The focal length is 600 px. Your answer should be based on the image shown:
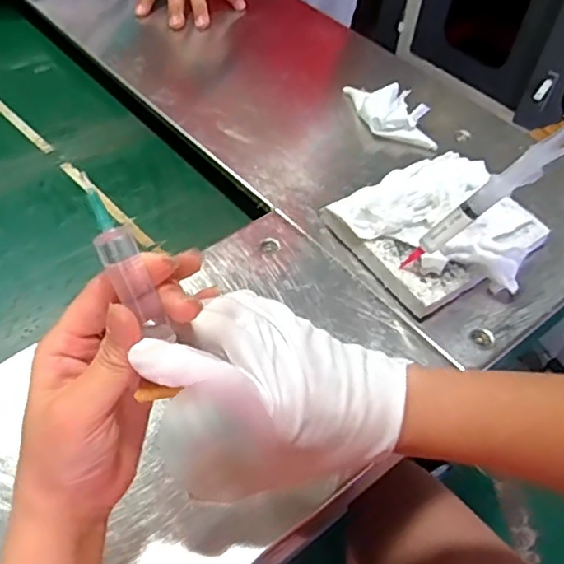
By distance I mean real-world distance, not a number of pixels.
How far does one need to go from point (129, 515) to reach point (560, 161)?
56.4 cm

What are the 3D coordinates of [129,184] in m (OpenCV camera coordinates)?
(-0.161, -0.102, 0.634)

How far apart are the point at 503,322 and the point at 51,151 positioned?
1.618ft

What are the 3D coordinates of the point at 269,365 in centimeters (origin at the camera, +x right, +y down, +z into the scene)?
(-0.6, 4.2, 29.7)

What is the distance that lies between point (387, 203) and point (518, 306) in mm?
140

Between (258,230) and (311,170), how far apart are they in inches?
3.98

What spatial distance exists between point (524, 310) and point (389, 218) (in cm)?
13.7

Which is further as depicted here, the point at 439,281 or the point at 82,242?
the point at 82,242

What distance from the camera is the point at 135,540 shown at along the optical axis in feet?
1.19

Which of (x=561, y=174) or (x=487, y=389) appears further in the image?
(x=561, y=174)

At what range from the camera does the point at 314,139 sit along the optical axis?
0.65 metres

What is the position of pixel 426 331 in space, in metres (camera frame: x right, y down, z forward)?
(0.117, 0.041, 0.500)

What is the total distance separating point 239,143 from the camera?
640 mm

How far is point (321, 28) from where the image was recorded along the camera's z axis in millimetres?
818

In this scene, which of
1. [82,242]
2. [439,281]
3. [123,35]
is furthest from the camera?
[123,35]

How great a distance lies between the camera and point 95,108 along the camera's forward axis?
0.72 meters

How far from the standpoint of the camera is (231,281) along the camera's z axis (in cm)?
51.9

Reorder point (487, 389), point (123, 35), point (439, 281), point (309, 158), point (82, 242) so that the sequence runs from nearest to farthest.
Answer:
point (487, 389) → point (439, 281) → point (82, 242) → point (309, 158) → point (123, 35)

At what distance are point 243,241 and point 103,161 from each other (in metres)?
0.22

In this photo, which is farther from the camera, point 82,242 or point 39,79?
point 39,79

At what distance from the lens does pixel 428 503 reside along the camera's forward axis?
63.6cm

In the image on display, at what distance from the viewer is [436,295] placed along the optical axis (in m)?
0.50

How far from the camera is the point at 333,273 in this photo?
530mm
